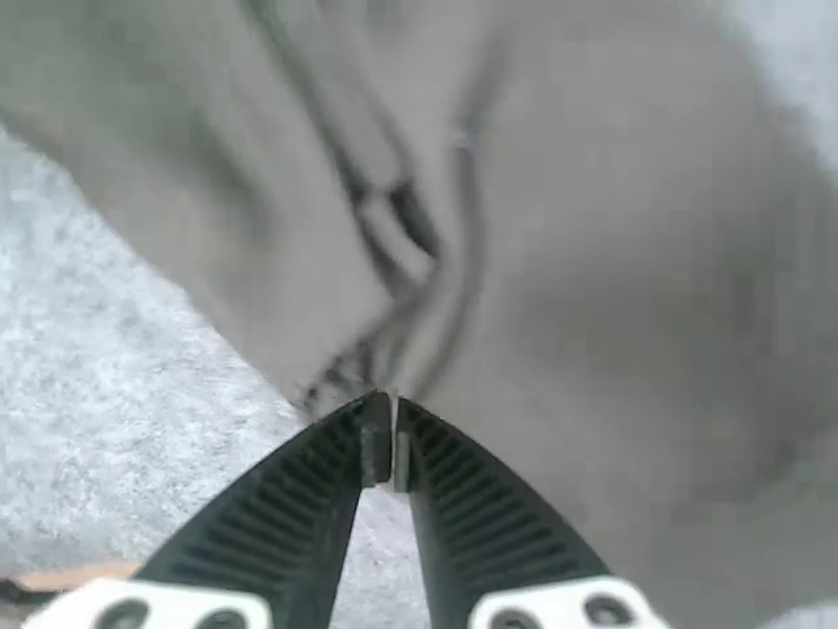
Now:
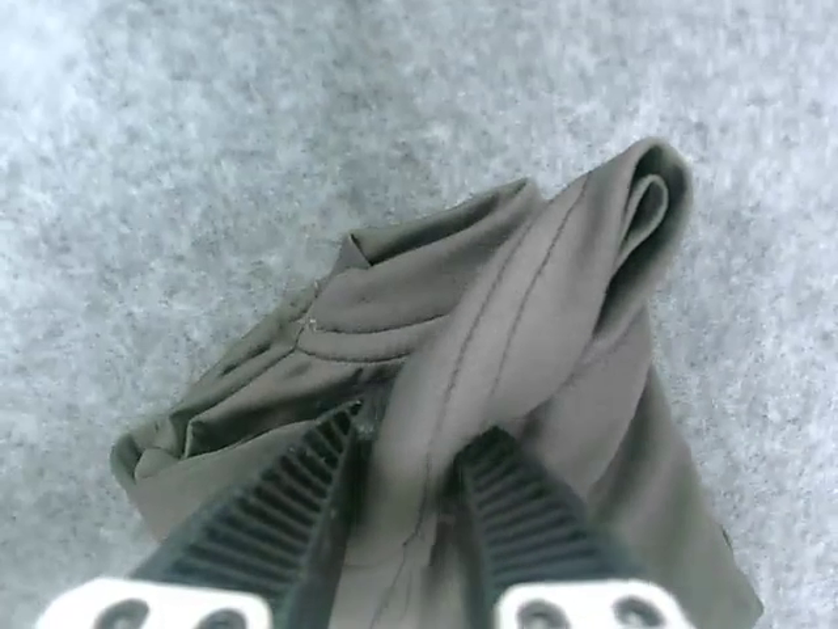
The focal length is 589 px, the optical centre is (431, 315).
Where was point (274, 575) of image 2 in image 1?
on the gripper
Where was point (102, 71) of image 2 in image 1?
out of view
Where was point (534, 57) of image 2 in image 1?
out of view
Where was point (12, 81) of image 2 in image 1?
out of view
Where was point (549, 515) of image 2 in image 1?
on the gripper
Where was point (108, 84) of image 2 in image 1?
out of view
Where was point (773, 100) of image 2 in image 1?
out of view
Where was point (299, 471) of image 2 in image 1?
on the gripper
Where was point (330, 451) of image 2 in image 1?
on the gripper
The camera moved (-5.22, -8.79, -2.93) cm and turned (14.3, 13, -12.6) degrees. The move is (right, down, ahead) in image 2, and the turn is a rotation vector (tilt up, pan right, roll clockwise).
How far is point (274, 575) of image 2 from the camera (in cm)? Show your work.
Match in image 1: it moves with the camera, so can't triangulate
Estimated depth ≈ 8.1 cm
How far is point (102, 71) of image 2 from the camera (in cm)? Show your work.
Match in image 1: out of view, so can't triangulate
Estimated depth ≈ 14.5 cm
